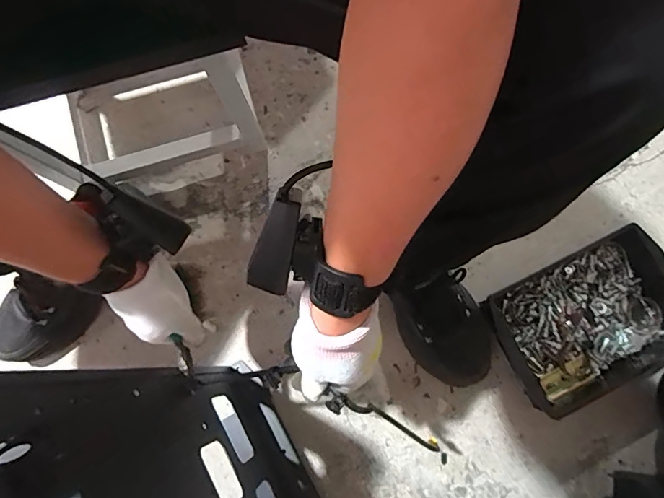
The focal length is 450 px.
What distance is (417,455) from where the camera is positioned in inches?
24.01

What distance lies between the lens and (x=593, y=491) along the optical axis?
58.9 cm

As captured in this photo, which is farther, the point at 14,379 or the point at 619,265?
the point at 619,265

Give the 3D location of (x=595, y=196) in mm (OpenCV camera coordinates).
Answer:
(402, -80, 654)

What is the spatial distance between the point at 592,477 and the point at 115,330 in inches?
27.64

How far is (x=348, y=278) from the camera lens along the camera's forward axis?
0.272m

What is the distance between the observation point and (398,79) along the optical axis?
192 millimetres

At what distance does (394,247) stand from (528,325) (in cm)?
42.7

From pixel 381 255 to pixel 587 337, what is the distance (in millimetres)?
481

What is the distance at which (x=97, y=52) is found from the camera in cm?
32.2

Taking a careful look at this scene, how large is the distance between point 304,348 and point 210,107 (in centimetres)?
52.9

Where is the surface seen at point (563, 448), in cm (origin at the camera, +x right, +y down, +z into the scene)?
(32.2, 27.8, 60.0)

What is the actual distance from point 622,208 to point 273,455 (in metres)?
0.627

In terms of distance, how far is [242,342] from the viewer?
0.646m

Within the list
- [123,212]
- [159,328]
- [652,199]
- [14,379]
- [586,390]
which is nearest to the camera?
[14,379]

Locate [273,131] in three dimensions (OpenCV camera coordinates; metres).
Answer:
(-0.091, -0.184, 0.706)

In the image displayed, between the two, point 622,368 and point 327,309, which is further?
point 622,368

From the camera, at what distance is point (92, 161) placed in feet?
2.315

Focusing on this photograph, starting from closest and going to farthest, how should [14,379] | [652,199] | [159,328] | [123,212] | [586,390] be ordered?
1. [14,379]
2. [123,212]
3. [159,328]
4. [586,390]
5. [652,199]

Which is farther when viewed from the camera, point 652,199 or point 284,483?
point 652,199

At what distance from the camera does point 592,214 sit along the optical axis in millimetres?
646

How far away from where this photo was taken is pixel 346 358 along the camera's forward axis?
0.317 meters

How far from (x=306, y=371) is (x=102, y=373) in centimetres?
15.3
